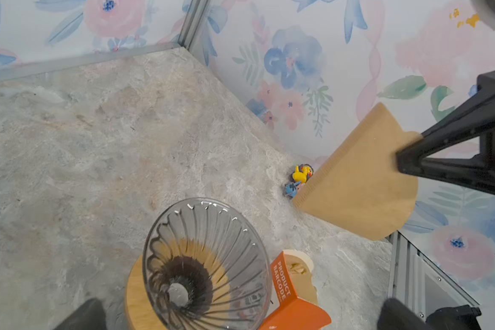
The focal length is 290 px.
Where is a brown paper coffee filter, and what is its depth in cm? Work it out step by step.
Location: (358, 193)
Edges: (335, 150), (409, 217)
Apparent size = √((409 − 335)² + (217 − 150)²) = 100 px
Real size ≈ 8.4 cm
Depth = focal length × real size ÷ apparent size = 290 × 8.4 ÷ 100 = 24.4 cm
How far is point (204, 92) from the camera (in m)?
0.676
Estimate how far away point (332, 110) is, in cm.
69.3
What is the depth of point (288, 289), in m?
0.325
